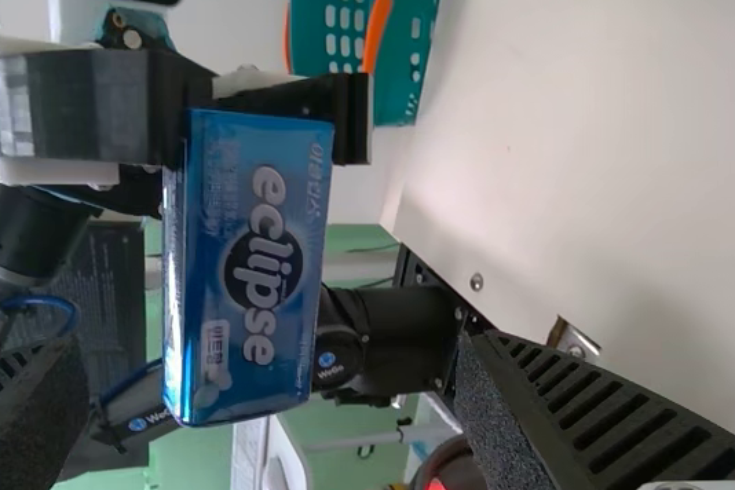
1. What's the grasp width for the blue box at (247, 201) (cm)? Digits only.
3.9
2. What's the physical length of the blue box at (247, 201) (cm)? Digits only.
7.5
